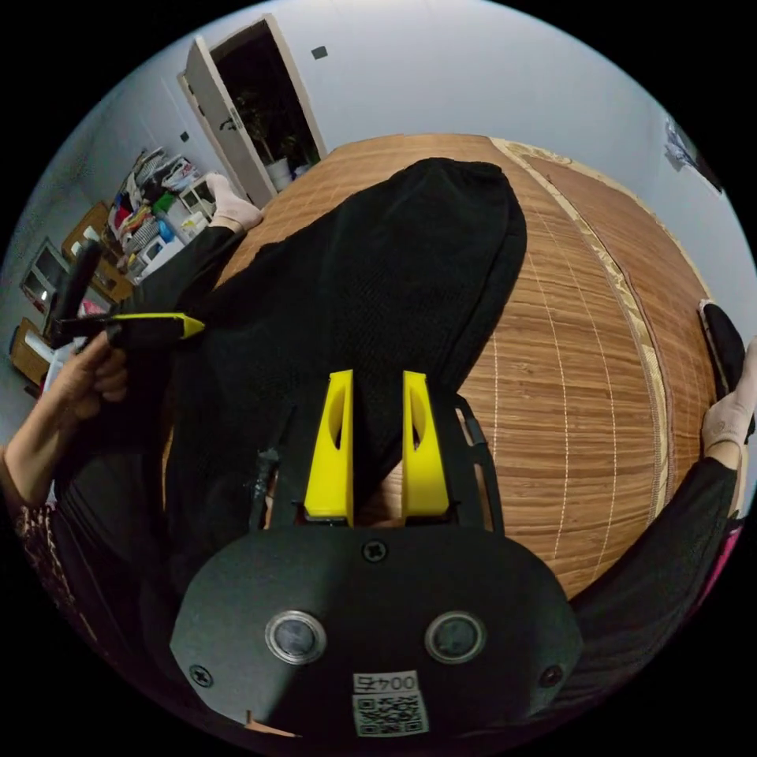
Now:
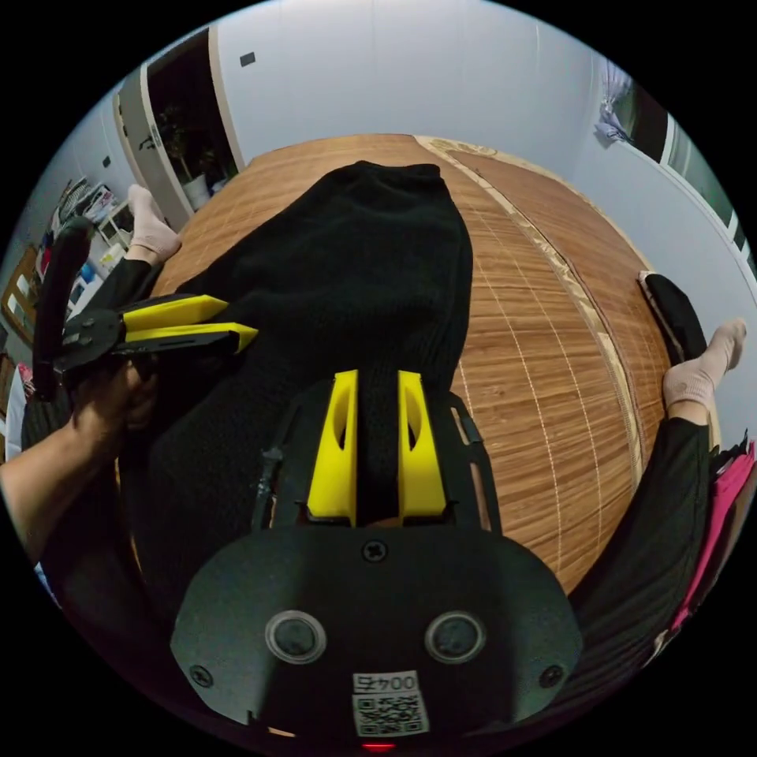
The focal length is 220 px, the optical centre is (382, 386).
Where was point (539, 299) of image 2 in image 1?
[586, 299]
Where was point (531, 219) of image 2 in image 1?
[594, 228]
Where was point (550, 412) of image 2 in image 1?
[576, 402]
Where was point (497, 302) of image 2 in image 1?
[542, 294]
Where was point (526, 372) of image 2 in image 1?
[558, 359]
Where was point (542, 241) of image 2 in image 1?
[601, 249]
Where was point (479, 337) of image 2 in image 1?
[517, 320]
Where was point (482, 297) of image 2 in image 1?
[528, 287]
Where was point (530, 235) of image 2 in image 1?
[589, 242]
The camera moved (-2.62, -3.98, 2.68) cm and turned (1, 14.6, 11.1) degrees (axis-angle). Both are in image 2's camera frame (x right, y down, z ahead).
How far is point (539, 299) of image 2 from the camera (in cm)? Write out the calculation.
In image 1: (586, 299)
Lens distortion: too large to triangulate
Estimated depth: about 23.6 cm
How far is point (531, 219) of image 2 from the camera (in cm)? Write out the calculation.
In image 1: (594, 228)
Lens distortion: too large to triangulate
Estimated depth: about 32.7 cm
